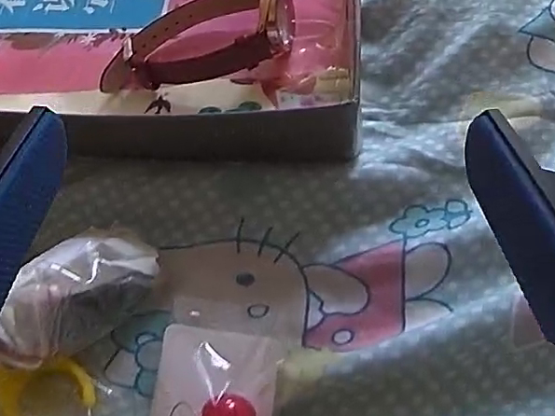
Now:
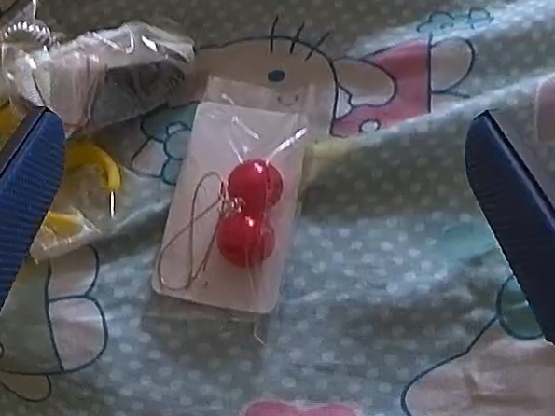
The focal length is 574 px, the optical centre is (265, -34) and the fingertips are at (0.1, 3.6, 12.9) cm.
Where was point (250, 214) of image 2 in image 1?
out of view
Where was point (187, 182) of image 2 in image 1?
[161, 408]
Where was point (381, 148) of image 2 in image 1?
[353, 373]
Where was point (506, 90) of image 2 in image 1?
[483, 303]
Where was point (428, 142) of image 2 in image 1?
[401, 364]
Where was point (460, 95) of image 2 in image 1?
[436, 303]
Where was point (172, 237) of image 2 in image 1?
out of view
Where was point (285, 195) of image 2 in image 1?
out of view
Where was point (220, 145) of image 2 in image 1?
[191, 373]
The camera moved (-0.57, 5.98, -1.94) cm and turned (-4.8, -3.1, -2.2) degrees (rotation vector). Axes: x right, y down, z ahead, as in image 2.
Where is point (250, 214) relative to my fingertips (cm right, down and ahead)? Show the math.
Match in image 1: out of view, so can't triangulate
Estimated depth ≈ 15.9 cm
Right of the camera ≈ -0.4 cm
Down from the camera ≈ 7.4 cm
Offset = (right, down, depth) - fingertips = (-0.4, 7.4, 15.9) - (0.1, 3.6, 12.9) = (-0.5, 3.8, 3.0) cm
Between the fingers? no
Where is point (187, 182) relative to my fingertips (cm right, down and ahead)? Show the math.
Match in image 1: (161, 408)
Lens distortion: too large to triangulate
Estimated depth ≈ 17.8 cm
Right of the camera ≈ -2.6 cm
Down from the camera ≈ 7.1 cm
Offset = (right, down, depth) - fingertips = (-2.6, 7.1, 17.8) - (0.1, 3.6, 12.9) = (-2.7, 3.5, 4.9) cm
Between the fingers? no
